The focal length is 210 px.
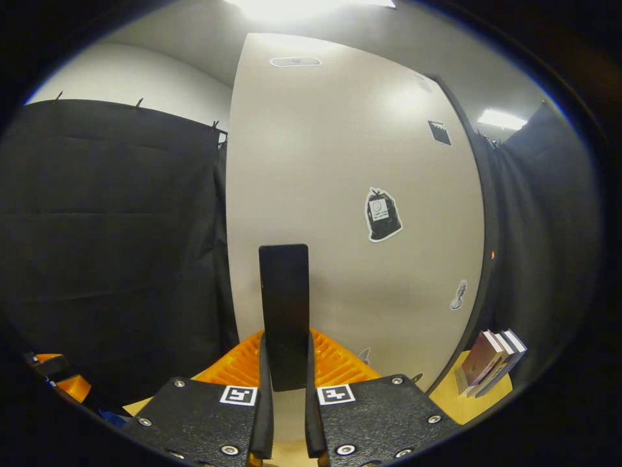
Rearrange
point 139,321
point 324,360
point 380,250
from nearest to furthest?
point 324,360
point 380,250
point 139,321

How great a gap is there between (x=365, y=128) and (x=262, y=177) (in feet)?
0.40

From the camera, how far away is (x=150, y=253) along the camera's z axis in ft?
1.30

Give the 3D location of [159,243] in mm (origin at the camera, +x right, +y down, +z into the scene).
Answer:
(-376, 27, 415)

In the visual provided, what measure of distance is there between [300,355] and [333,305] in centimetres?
7.0

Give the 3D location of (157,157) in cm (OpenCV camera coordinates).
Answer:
(-39.2, -23.0, 39.5)

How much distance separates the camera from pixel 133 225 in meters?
0.36

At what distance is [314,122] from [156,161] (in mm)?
460

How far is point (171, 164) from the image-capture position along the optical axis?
43.2 centimetres

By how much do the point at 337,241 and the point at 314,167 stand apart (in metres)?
0.08

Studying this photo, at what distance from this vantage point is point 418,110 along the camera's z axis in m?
0.18

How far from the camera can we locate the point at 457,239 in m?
0.17

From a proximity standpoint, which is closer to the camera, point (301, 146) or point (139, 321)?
point (301, 146)

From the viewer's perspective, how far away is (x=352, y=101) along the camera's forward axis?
18.3 centimetres

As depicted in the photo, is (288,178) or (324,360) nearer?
(324,360)

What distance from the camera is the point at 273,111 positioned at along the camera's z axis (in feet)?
0.62

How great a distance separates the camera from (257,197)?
185mm
